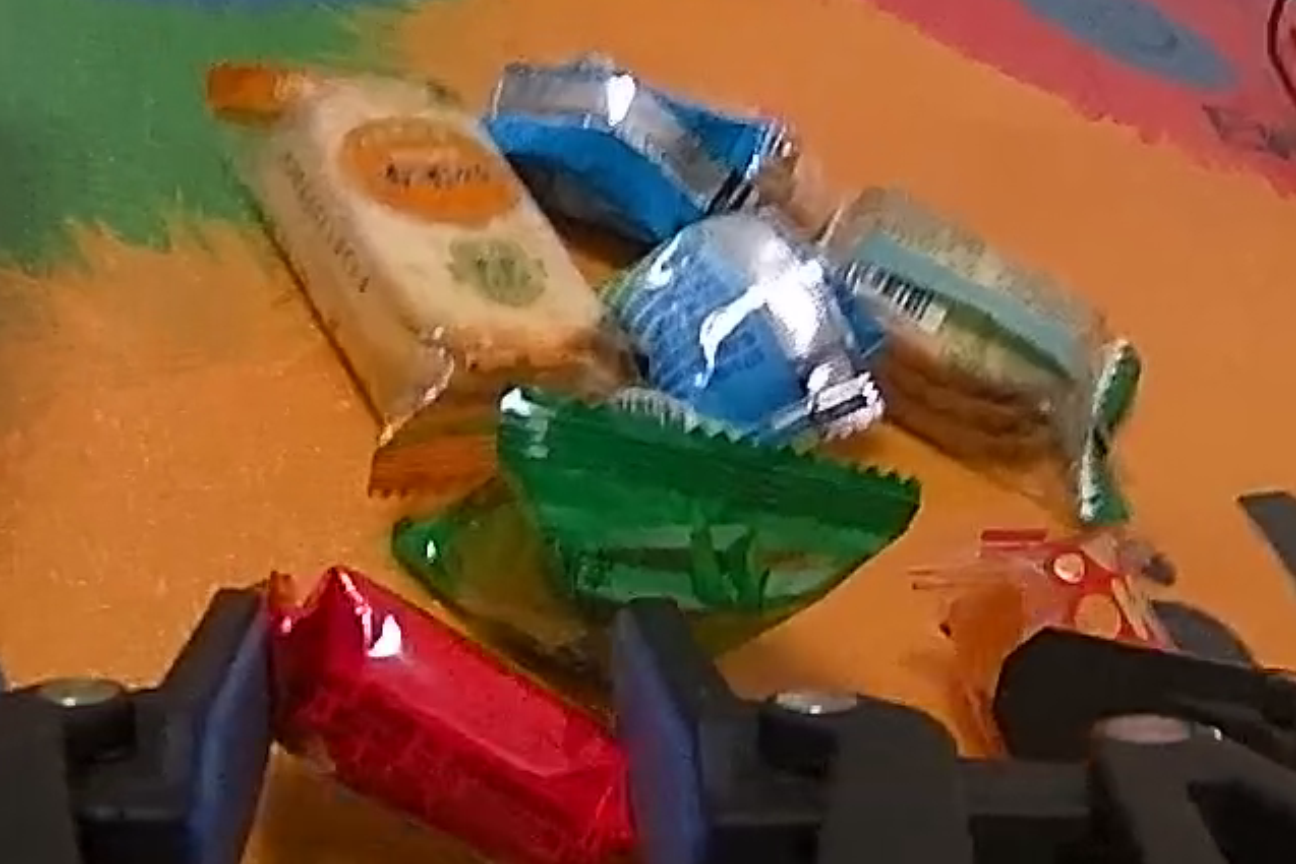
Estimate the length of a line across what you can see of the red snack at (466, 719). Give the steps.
Real span ≈ 1.8 cm
Edges: (408, 814), (501, 663)
Apparent span = sqrt((501 - 408)^2 + (814 - 663)^2) = 177 px
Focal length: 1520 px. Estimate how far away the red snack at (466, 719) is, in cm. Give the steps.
Distance from the camera = focal length * real span / apparent span = 1520 * 1.8 / 177 = 15.5 cm
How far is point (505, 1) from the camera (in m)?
0.383
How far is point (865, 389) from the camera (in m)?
0.236
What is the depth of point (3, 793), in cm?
8.8
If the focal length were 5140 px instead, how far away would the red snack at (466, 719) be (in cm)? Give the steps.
Distance from the camera = focal length * real span / apparent span = 5140 * 1.8 / 177 = 52.3 cm
